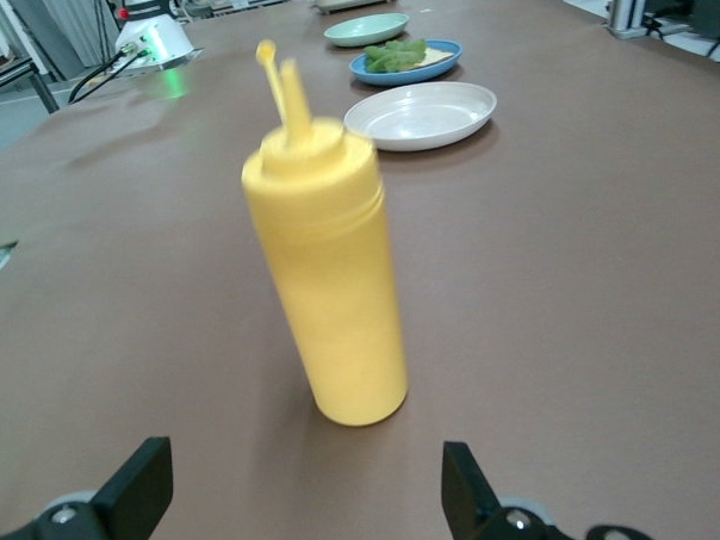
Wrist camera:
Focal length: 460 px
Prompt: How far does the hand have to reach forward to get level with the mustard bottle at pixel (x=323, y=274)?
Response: 4.6 cm

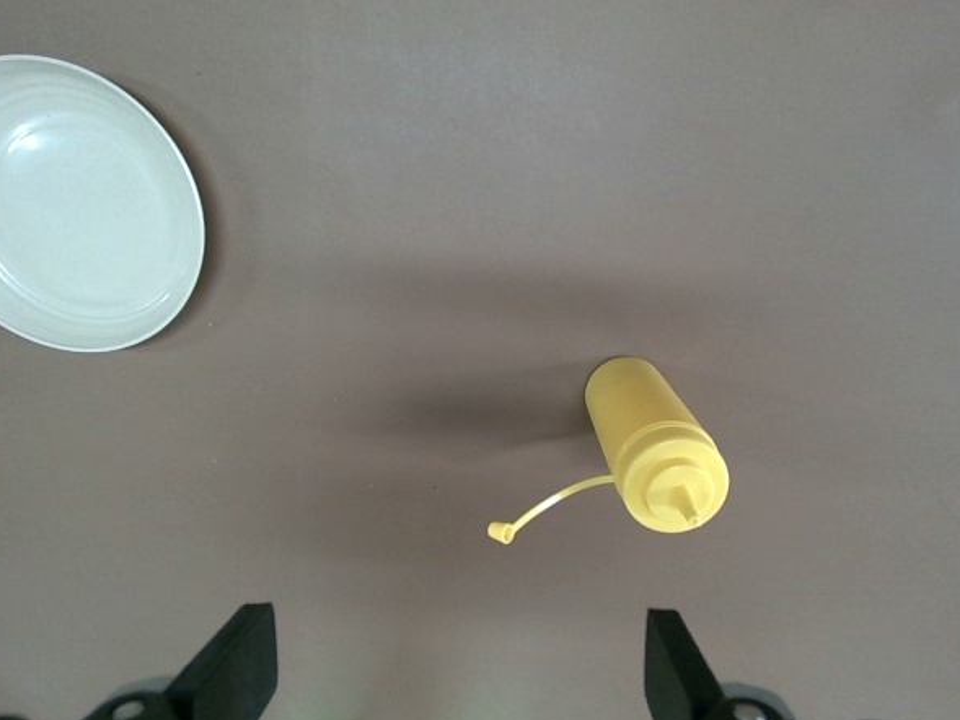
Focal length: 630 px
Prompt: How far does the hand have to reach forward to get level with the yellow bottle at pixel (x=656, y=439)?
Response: 20.2 cm

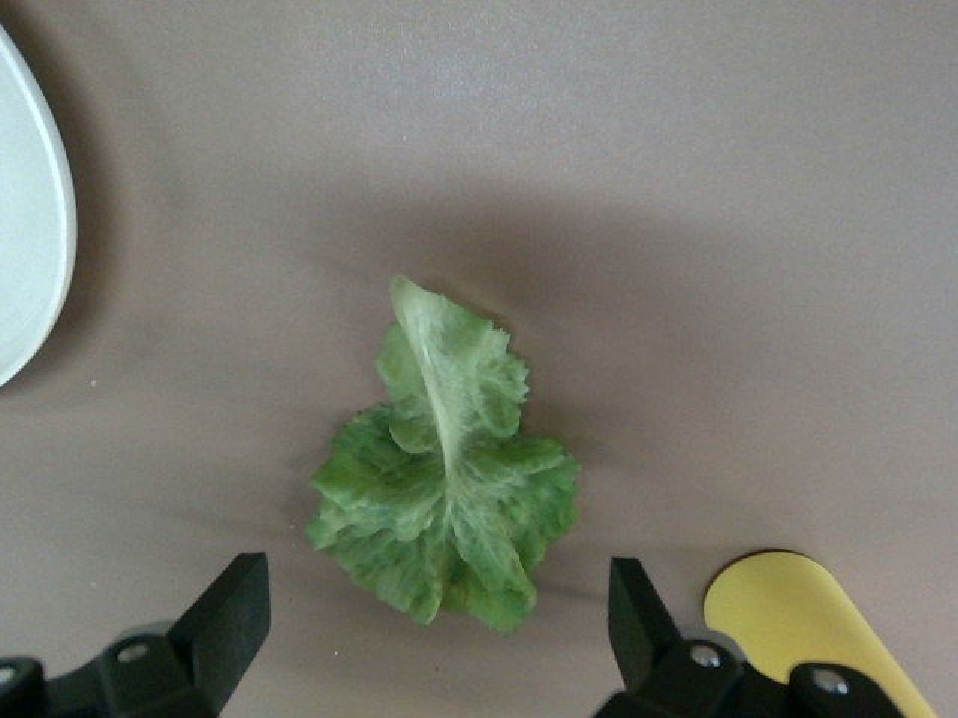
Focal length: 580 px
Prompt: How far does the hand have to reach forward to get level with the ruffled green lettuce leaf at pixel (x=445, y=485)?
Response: 8.7 cm

